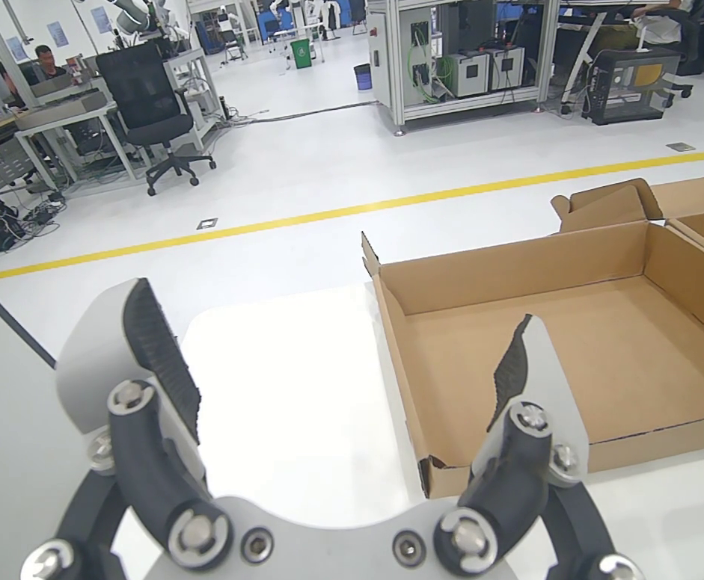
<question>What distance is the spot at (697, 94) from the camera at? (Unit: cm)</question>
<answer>283.0 centimeters</answer>
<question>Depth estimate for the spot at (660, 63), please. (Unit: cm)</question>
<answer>245.2 centimeters</answer>
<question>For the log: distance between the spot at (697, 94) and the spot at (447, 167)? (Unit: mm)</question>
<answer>2385 millimeters</answer>
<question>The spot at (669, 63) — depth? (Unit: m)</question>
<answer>2.451 meters</answer>
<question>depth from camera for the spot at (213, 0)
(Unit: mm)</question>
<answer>5248 millimeters</answer>
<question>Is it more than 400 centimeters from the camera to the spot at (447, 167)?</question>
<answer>Nope</answer>
